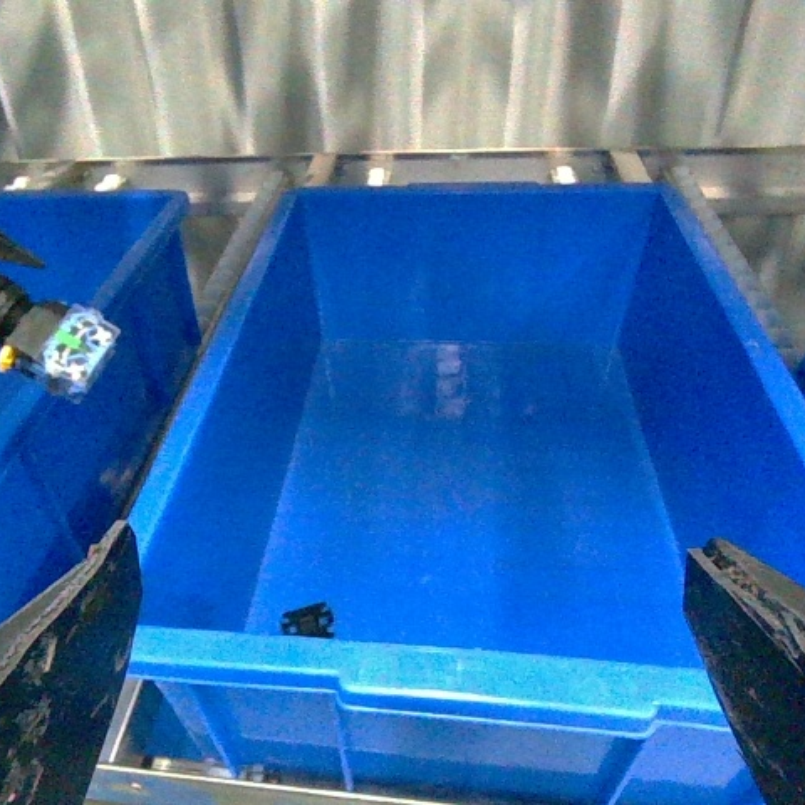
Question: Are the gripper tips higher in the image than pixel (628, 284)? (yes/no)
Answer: No.

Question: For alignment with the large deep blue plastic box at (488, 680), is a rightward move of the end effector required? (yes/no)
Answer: Yes.

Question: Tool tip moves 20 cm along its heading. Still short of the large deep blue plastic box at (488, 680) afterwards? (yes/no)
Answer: No.

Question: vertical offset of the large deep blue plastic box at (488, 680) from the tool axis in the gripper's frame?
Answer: 15.0 cm down.

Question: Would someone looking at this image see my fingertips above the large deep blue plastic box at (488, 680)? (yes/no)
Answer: Yes.

